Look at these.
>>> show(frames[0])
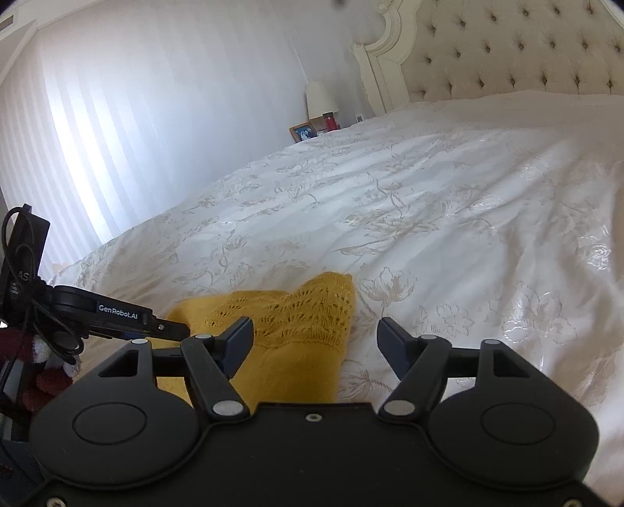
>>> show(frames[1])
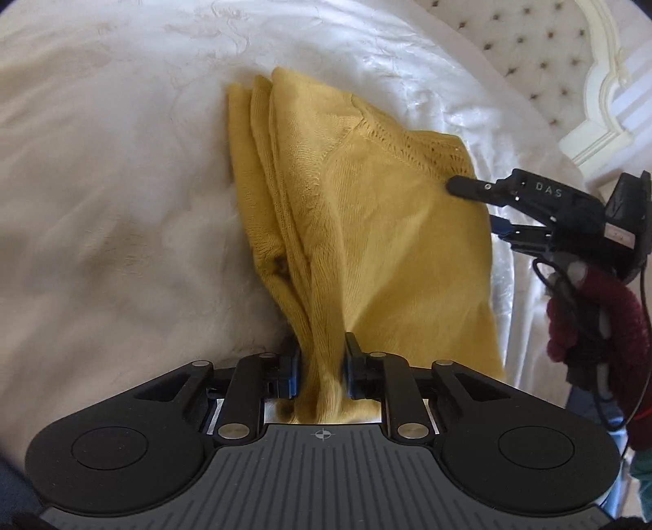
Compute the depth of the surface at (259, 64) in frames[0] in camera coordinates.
Maybe 154cm.
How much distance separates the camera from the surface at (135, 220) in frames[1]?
Somewhere near 12cm.
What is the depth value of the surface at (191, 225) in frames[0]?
Depth: 64cm.
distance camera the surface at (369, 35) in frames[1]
Estimated at 39cm.
